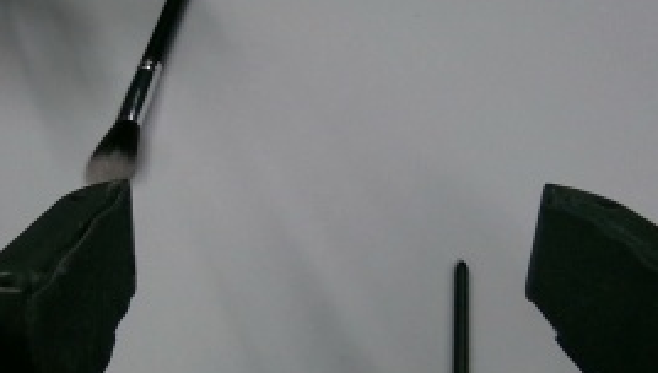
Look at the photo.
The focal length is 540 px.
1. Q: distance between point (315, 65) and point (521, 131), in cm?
The direct distance between point (315, 65) and point (521, 131) works out to 11.3 cm.
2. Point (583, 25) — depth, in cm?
The distance between the lens and point (583, 25) is 31.9 cm.
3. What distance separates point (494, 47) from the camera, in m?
Point (494, 47) has a depth from the camera of 0.307 m.
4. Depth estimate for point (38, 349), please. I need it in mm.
Looking through the camera, point (38, 349) is about 62 mm away.
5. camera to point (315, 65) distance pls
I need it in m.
Point (315, 65) is at a depth of 0.297 m.
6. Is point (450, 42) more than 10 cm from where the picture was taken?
yes
